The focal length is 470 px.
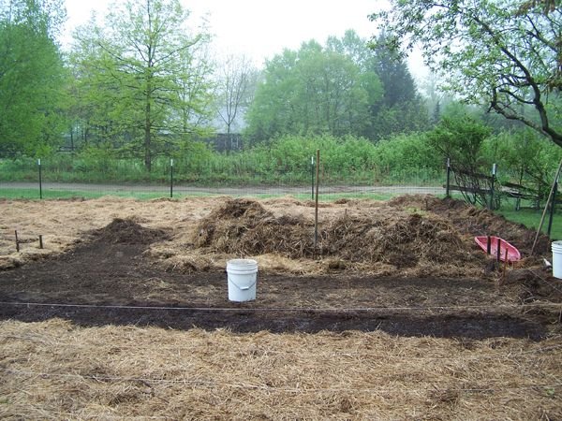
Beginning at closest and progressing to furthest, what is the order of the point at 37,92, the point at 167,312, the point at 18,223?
1. the point at 167,312
2. the point at 18,223
3. the point at 37,92

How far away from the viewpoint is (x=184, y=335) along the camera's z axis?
426 cm

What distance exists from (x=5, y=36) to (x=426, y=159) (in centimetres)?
1531

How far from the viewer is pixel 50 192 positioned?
664 inches

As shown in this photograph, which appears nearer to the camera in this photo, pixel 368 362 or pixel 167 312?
pixel 368 362

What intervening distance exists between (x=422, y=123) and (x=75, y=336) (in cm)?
3226

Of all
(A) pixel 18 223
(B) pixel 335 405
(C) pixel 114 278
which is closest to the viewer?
(B) pixel 335 405

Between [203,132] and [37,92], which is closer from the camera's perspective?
[37,92]

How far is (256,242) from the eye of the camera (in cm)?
745

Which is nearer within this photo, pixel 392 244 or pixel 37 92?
pixel 392 244

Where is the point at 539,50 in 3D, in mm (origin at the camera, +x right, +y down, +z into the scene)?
(5696, -3533, 10406)

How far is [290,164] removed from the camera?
20.9 m

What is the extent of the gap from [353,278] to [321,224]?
1.71 metres

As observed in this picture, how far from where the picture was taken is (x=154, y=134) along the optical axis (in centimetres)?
2084

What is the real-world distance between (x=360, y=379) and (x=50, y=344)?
2.61 metres

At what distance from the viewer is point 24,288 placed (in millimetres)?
5770

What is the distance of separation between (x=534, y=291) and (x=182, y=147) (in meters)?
17.2

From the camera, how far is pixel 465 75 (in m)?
10.3

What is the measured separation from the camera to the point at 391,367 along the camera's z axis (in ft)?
11.9

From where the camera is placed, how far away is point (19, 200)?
541 inches

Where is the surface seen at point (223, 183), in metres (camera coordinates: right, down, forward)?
(-2.43, -1.13, 19.95)

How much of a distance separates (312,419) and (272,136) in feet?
98.7

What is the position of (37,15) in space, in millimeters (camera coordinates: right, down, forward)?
(-9095, -7307, 17703)
